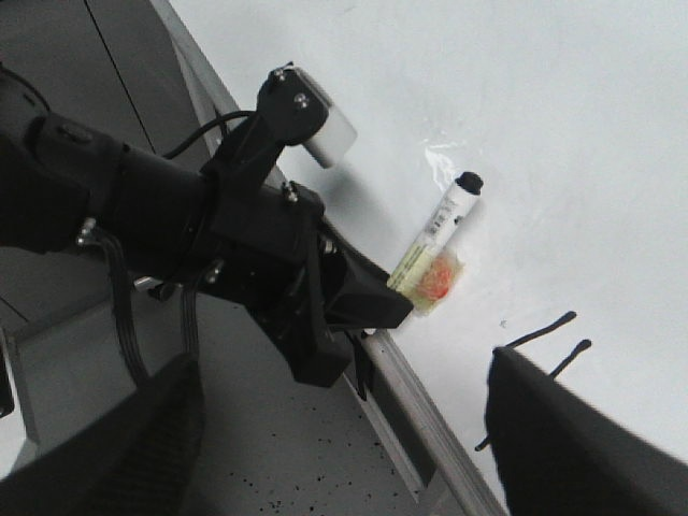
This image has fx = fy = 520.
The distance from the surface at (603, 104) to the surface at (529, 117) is 3.9 cm.
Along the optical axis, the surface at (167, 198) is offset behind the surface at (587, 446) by 15.0 cm.
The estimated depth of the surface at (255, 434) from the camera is 117.2 cm.
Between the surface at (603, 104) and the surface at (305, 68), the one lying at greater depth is the surface at (305, 68).
